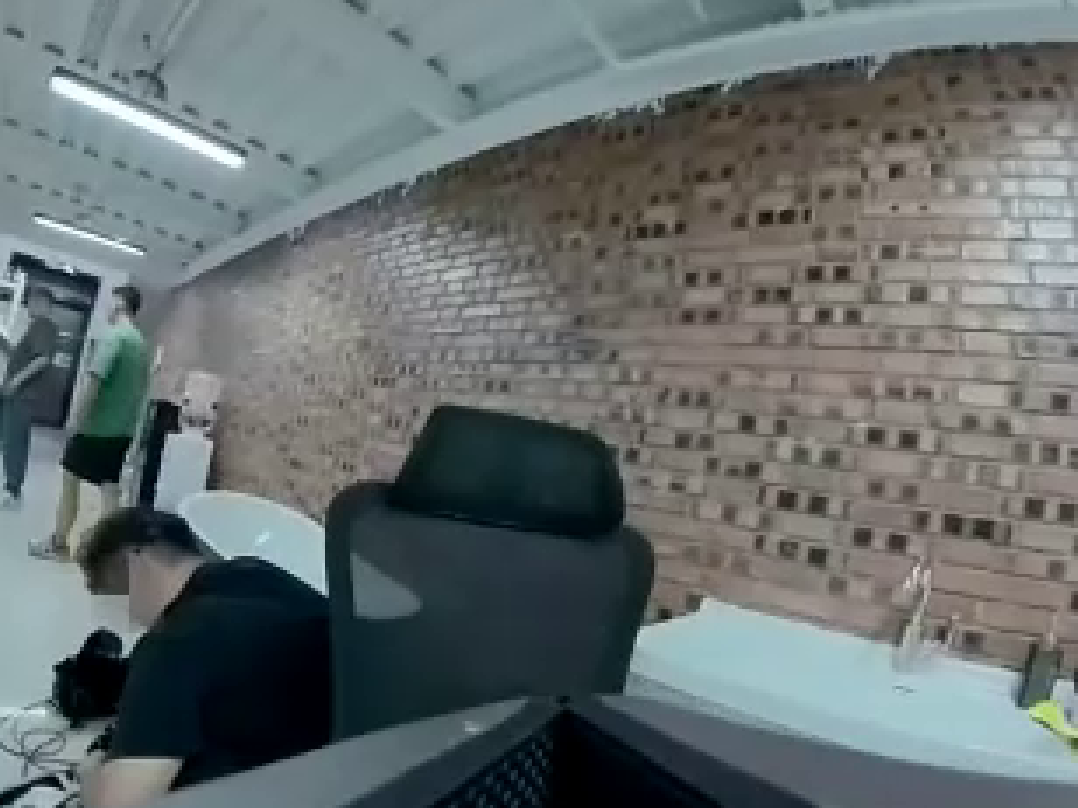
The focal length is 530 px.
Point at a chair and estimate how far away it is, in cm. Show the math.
Pixel: (491, 557)
Opposite edges: (326, 574), (652, 562)
Apparent size = sqrt((652 - 326)^2 + (574 - 562)^2) = 326 px
True size ≈ 49.8 cm
Distance = focal length * true size / apparent size = 530 * 49.8 / 326 = 81.0 cm
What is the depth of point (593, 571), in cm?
81.2
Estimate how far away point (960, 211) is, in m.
1.049
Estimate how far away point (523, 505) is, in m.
0.795
